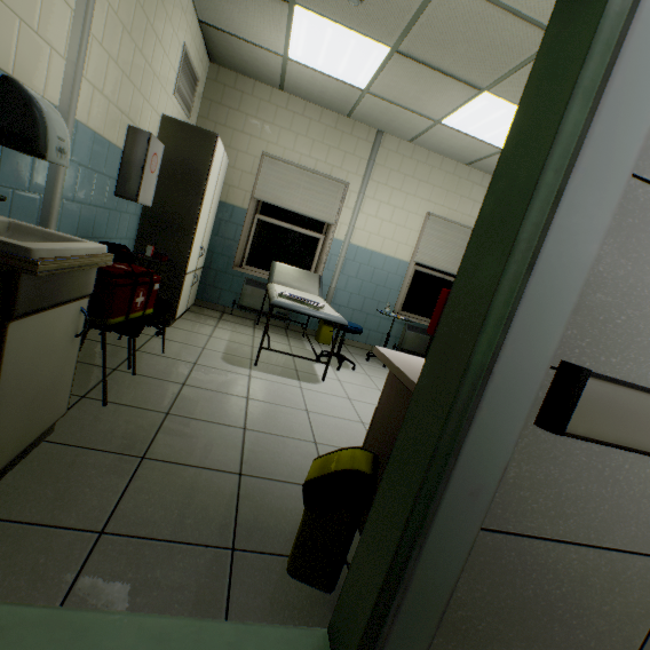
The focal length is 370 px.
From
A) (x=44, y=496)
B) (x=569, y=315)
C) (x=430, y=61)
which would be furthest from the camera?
(x=430, y=61)

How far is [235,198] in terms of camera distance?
538cm

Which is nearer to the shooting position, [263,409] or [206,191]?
[263,409]

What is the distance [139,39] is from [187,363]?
102 inches

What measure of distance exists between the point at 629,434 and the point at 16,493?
6.92 ft

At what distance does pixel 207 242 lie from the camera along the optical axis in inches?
195

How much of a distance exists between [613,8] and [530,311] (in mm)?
648

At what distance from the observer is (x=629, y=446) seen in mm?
993

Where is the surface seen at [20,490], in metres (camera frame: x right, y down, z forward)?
(-1.22, 0.66, 1.45)

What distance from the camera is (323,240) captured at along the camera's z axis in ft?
19.1

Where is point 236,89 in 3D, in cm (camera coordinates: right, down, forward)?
(-123, -327, 508)

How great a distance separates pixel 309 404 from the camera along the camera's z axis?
319cm

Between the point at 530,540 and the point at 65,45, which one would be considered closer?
the point at 530,540

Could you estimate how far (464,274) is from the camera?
1.01 meters

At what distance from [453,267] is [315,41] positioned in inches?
150

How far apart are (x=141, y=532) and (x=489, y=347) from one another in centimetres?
146

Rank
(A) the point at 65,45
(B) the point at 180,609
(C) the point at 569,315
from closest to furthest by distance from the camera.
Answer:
(C) the point at 569,315
(B) the point at 180,609
(A) the point at 65,45

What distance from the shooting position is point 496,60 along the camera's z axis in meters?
3.18

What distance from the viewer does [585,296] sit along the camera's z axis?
919mm

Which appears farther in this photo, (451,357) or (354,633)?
(354,633)

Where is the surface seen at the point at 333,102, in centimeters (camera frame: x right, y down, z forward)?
(11, -304, 500)

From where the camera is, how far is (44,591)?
113 cm

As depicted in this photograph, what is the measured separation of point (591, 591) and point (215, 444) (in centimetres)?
180
